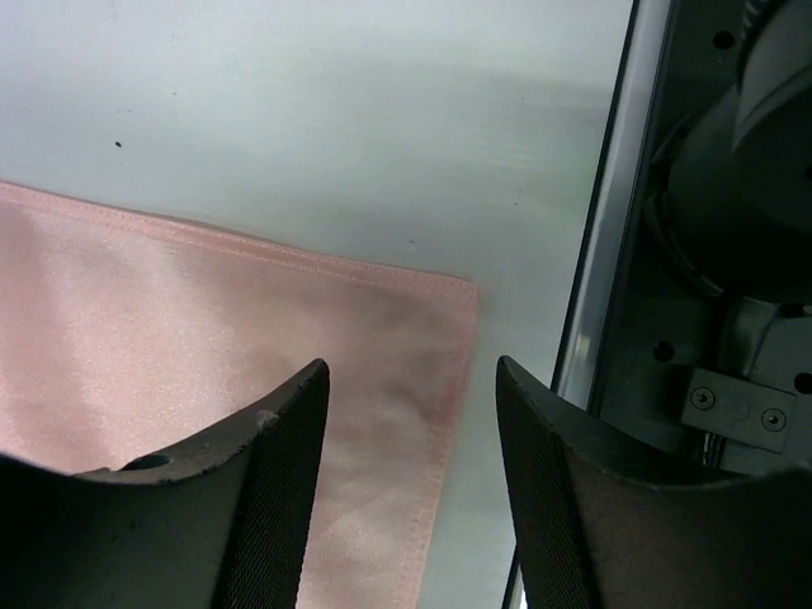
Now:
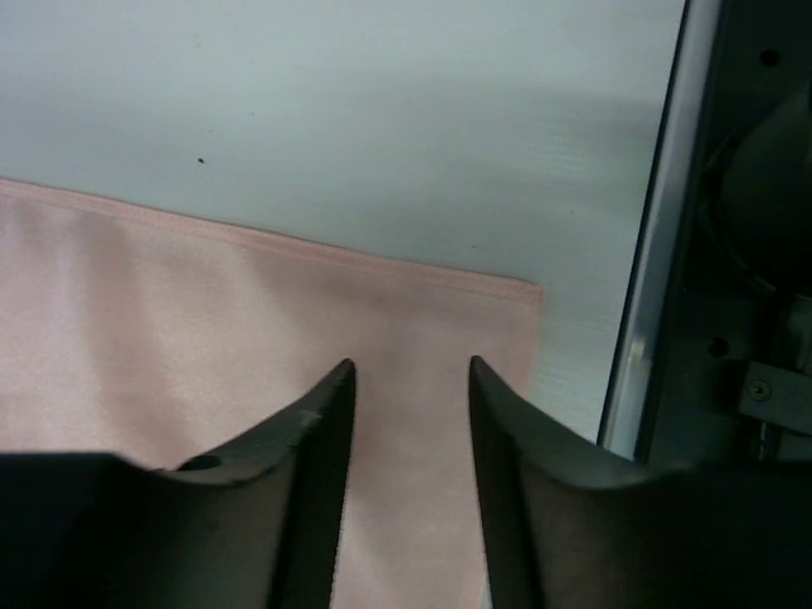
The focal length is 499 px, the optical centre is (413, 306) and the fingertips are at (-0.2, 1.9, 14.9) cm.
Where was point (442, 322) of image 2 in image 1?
[377, 322]
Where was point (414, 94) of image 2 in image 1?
[349, 74]
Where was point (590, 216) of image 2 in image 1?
[534, 209]
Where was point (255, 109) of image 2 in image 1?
[177, 89]
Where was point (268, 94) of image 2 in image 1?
[191, 72]
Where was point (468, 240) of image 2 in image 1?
[405, 234]
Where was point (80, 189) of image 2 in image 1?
out of view
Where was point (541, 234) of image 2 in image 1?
[481, 227]
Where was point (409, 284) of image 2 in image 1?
[341, 282]
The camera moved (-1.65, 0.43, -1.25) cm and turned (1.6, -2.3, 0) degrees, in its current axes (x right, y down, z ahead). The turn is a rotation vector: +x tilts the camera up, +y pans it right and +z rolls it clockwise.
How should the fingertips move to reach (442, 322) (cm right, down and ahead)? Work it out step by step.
Match in image 1: (377, 322)
Lens distortion: small
Corrected for the turn = (377, 322) rotated by (-1.6, 2.3, 0) degrees = (397, 336)
Parallax in x = 397 - 442 = -45 px
Pixels from centre = 397 - 413 = -16 px
Depth = (focal length * move right - pixels from centre * move ahead) / parallax = (499 * (-1.65) - (-16) * (-1.25)) / (-45) = (-823.35 - 20) / (-45) = -843.35 / (-45) = 18.7 cm
Right of the camera = (x - centre x) * depth / focal length = (442 - 413) * 18.7 / 499 = 1.1 cm
Down from the camera = (y - centre y) * depth / focal length = (322 - 306) * 18.7 / 499 = 0.6 cm
From the fingertips = (right, down, depth) - fingertips = (1.1, 0.6, 18.7) - (-0.2, 1.9, 14.9) = (1.3, -1.3, 3.8) cm
Would closing now pinch that exact spot? no
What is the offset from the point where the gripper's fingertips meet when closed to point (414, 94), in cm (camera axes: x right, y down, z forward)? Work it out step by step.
Match in image 1: (349, 74)
Lens distortion: small
Corrected for the turn = (349, 74) rotated by (-1.6, 2.3, 0) degrees = (370, 92)
Parallax in x = 370 - 414 = -44 px
Pixels from centre = 370 - 413 = -43 px
Depth = (focal length * move right - pixels from centre * move ahead) / parallax = (499 * (-1.65) - (-43) * (-1.25)) / (-44) = (-823.35 - 53.75) / (-44) = -877.1 / (-44) = 19.9 cm
Right of the camera = (x - centre x) * depth / focal length = (414 - 413) * 19.9 / 499 = 0.0 cm
Down from the camera = (y - centre y) * depth / focal length = (94 - 306) * 19.9 / 499 = -8.5 cm
From the fingertips = (right, down, depth) - fingertips = (0.0, -8.5, 19.9) - (-0.2, 1.9, 14.9) = (0.2, -10.4, 5.0) cm
Would closing now pinch that exact spot? no
